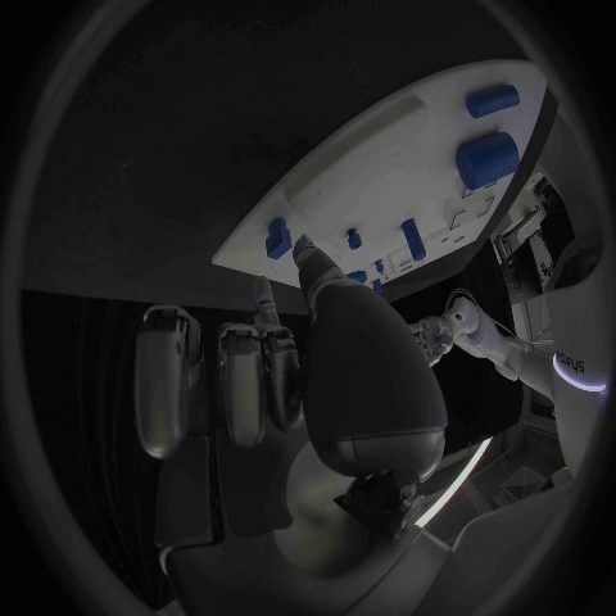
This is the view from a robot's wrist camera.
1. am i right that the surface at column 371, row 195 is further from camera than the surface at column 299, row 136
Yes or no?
Yes
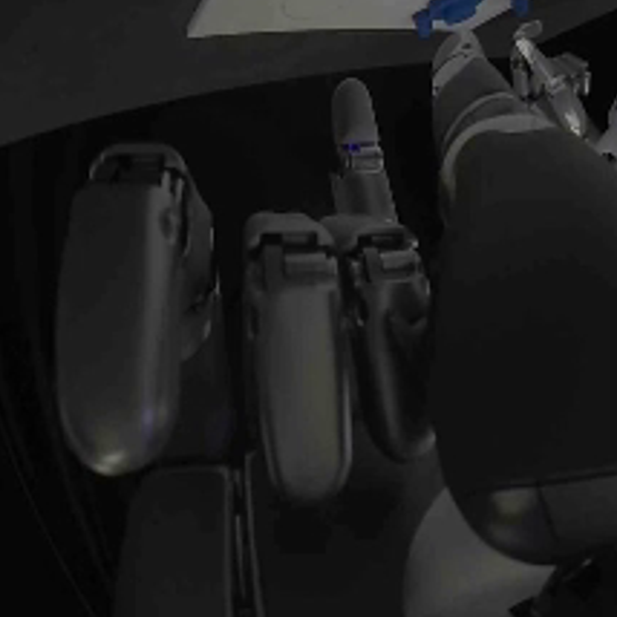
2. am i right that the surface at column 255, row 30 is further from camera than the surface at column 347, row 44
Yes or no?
No
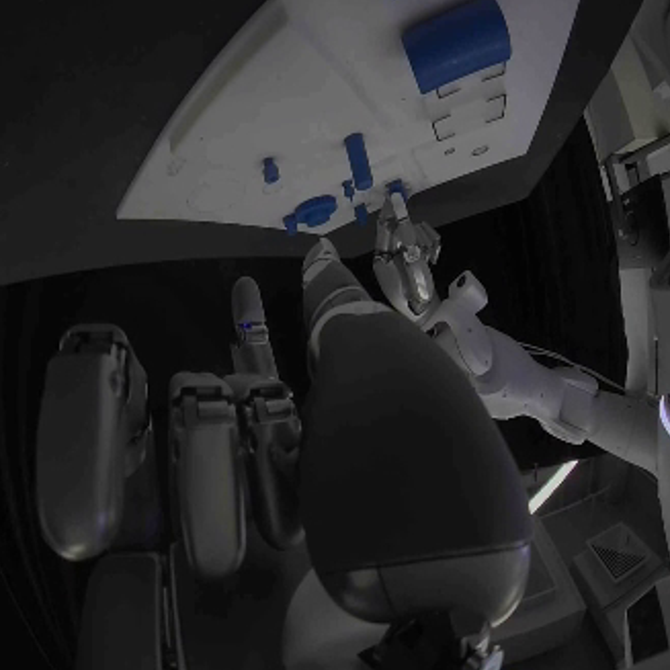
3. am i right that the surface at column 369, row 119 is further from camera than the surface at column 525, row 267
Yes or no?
No
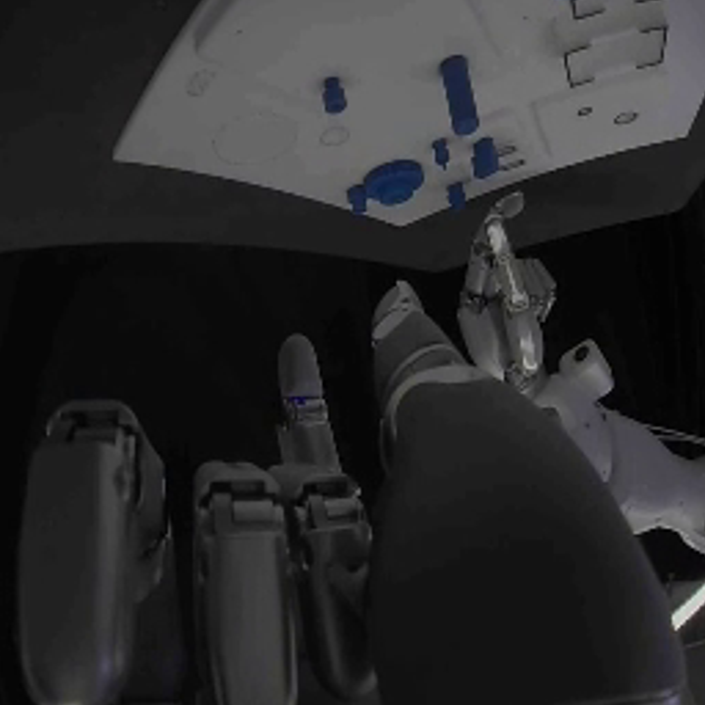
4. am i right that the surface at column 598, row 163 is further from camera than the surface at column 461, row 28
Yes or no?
Yes
